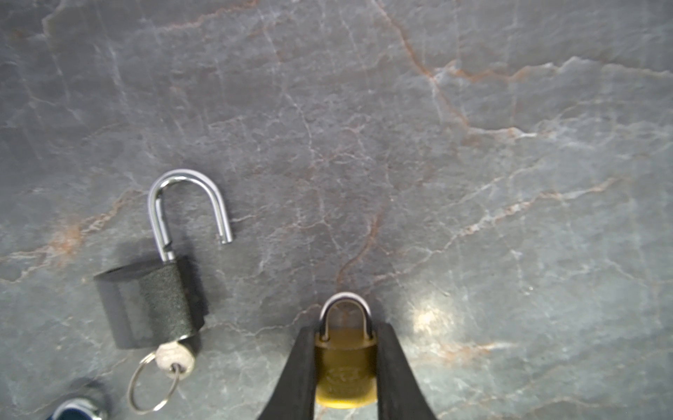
- Estimate the camera's range to the spot at <127, 146>. In cm, please. Digits only.
= 9.0
- Depth of the spot at <523, 37> from the viewer? In cm, please. Digits only.
= 8.0
- At what distance from the camera does the spot at <574, 66> appear? In cm, please. Digits only.
= 8.1
- Tell me the distance from the viewpoint to the spot at <185, 283>. In cm, please. Digits only.
= 9.0
- The spot at <382, 285>: less than 19 centimetres from camera? Yes or no?
= Yes.
- Estimate the distance between the camera and the spot at <461, 139>. In cm, please. Digits only.
= 8.6
- Give me the depth of the spot at <95, 182>. In cm, please. Digits only.
= 9.2
- How distant is the spot at <382, 285> from the spot at <127, 146>? In cm, please. Digits only.
= 11.1
